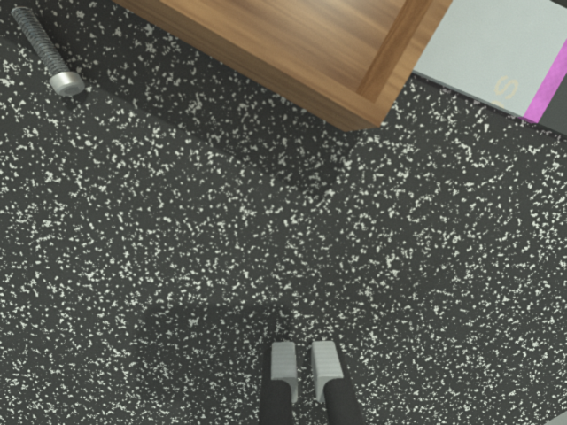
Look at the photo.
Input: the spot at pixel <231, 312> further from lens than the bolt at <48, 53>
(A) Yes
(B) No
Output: A
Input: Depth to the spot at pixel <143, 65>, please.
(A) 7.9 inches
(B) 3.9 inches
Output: B
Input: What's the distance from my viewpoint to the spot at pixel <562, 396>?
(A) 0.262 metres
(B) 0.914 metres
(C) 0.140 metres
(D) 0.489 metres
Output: C
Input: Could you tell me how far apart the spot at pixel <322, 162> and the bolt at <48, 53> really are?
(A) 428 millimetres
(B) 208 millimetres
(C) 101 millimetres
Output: C
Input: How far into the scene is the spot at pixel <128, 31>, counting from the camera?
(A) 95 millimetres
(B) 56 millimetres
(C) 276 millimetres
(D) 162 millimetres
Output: A
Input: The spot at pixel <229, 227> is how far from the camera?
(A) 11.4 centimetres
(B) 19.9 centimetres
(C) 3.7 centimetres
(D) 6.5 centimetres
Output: A
